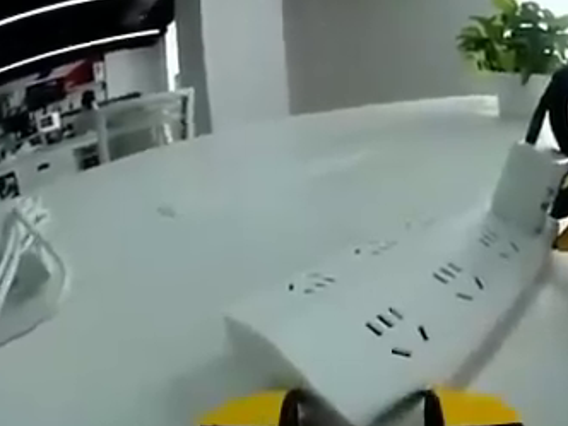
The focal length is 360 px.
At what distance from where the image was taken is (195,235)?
0.959 ft

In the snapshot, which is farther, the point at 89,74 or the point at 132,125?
the point at 89,74

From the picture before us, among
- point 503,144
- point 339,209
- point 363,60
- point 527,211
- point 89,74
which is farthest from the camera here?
point 89,74

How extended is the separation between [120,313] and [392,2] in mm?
3081

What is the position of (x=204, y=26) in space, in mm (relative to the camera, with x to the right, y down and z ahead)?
(-642, -1360, 2391)

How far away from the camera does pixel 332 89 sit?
3407 mm

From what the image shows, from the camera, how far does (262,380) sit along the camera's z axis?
0.127m

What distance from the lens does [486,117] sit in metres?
0.758

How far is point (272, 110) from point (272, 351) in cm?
289.7

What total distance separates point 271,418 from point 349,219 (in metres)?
0.214

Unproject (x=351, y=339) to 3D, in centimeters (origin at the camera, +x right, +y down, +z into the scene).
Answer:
(2.1, 4.2, 11.3)

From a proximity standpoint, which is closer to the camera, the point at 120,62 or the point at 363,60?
the point at 363,60

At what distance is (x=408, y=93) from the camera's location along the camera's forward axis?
105.99 inches

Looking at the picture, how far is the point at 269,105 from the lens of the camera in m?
2.843

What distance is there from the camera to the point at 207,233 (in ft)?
0.959

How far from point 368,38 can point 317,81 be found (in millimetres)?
816

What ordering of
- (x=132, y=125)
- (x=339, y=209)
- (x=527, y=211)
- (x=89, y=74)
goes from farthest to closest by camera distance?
(x=89, y=74)
(x=132, y=125)
(x=339, y=209)
(x=527, y=211)

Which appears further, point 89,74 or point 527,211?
point 89,74

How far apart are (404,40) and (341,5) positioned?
841 millimetres

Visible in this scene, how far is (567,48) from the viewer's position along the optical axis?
25.48 inches

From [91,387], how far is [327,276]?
133mm

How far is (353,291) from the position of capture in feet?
0.424

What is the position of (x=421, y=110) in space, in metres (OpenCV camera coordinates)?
(0.345, -0.268, 0.856)
